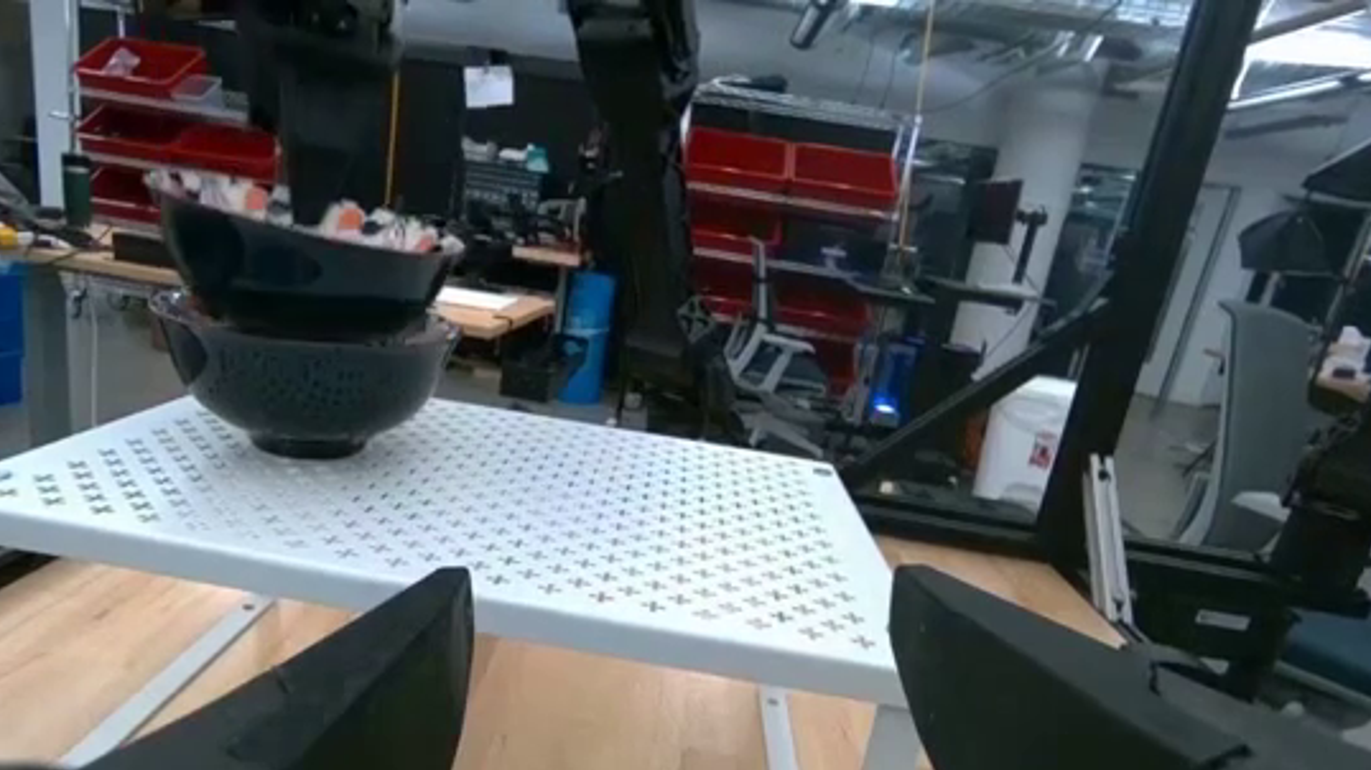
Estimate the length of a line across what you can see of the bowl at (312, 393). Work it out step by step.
True size ≈ 9.5 cm
Edges: (176, 371), (433, 391)
Apparent size = sqrt((433 - 176)^2 + (391 - 371)^2) = 258 px
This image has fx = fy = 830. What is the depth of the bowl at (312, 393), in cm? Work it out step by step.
Depth = focal length * true size / apparent size = 830 * 9.5 / 258 = 30.6 cm
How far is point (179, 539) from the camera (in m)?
0.245
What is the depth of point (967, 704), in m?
0.088
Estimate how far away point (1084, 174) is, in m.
3.508
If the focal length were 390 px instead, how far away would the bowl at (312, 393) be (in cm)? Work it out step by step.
Depth = focal length * true size / apparent size = 390 * 9.5 / 258 = 14.4 cm
